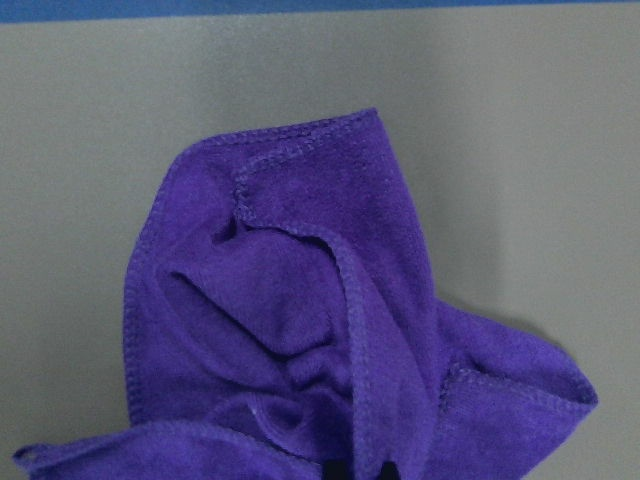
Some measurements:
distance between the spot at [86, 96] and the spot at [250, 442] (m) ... 0.144
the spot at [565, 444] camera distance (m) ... 0.207
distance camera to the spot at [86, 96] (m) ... 0.177
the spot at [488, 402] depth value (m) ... 0.184
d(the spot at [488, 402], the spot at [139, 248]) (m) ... 0.149
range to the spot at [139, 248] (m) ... 0.177
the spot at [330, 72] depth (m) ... 0.185
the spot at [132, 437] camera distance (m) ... 0.170
